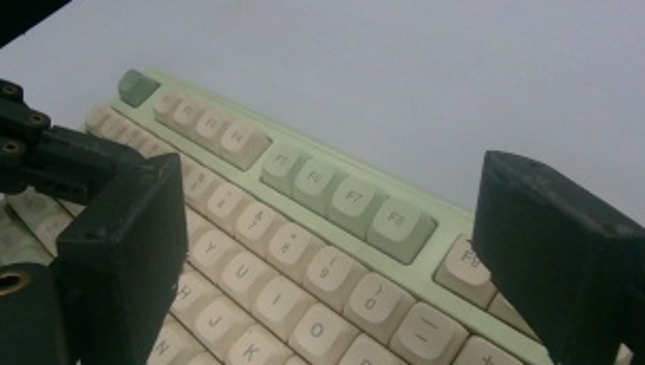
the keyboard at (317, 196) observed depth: 0.177 meters
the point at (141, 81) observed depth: 0.254 meters
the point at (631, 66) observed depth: 0.231 meters
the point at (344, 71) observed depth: 0.280 meters
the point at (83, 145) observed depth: 0.180 meters
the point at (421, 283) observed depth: 0.154 meters
